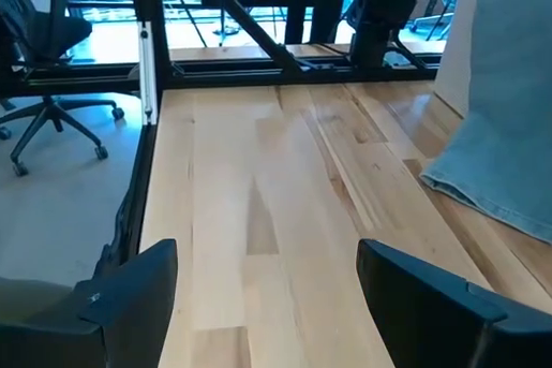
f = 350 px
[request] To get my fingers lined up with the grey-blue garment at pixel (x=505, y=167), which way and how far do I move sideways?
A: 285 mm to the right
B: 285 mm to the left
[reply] A: 285 mm to the right
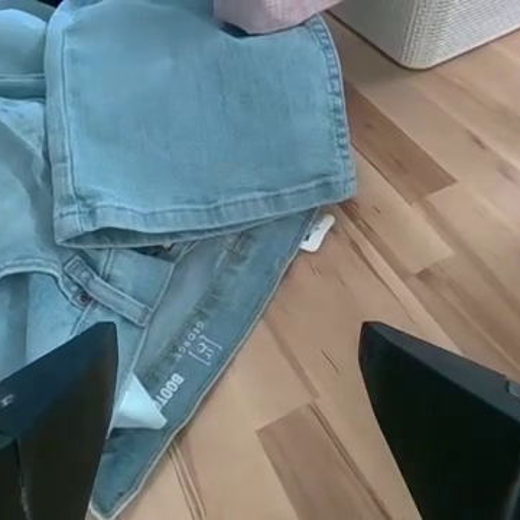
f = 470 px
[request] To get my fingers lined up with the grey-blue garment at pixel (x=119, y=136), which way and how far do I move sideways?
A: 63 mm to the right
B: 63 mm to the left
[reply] B: 63 mm to the left
